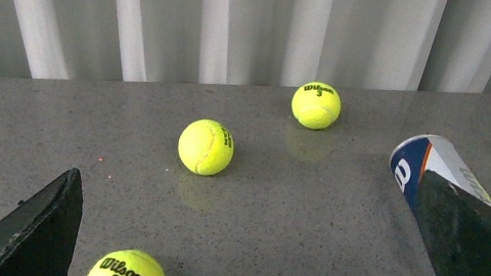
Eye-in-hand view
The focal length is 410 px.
### How far from the camera would you say the can at (434, 162) is (cm)? Number only.
37.3

### Should the hand be moved left or right to match up with the can at (434, 162)?
right

